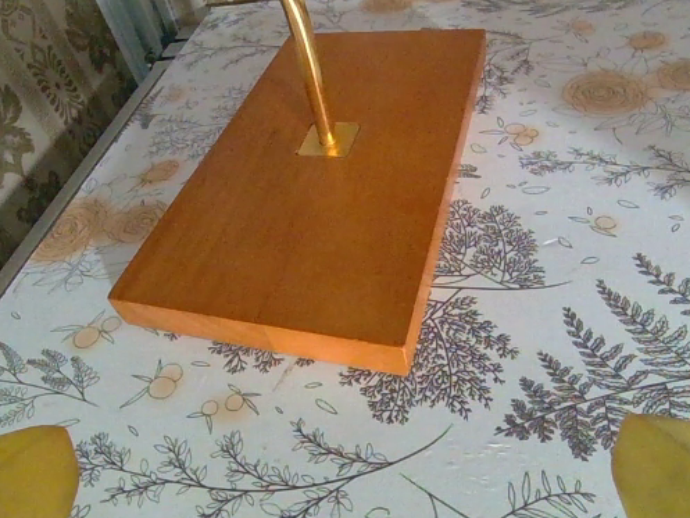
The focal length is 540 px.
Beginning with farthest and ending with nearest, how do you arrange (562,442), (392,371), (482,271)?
(482,271), (392,371), (562,442)

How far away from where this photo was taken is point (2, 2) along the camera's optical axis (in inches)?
13.11

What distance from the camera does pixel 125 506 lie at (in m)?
0.17

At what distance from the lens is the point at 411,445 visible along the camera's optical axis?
0.17 meters

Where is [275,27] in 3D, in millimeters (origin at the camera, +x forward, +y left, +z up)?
(386, 50, 168)

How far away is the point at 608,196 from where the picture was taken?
0.22 m

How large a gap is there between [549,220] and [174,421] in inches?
6.42

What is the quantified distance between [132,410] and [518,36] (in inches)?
11.39

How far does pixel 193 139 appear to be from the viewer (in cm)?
30.5

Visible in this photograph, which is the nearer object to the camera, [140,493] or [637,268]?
[140,493]

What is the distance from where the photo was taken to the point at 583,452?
0.520 feet

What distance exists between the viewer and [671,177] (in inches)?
8.86

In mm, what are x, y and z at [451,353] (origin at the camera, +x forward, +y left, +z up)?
(187, -37, -32)

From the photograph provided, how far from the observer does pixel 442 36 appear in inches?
11.78

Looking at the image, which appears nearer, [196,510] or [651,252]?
[196,510]

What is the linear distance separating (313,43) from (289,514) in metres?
0.17

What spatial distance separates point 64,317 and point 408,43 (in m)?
0.23

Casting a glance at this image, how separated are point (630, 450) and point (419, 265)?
109 mm

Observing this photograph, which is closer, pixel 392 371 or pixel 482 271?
pixel 392 371

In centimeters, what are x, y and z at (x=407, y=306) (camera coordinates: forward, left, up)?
(18.3, -2.1, -1.6)

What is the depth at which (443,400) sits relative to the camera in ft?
0.58

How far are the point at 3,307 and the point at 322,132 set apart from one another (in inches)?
6.49

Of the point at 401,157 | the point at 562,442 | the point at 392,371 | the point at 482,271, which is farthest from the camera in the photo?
the point at 401,157
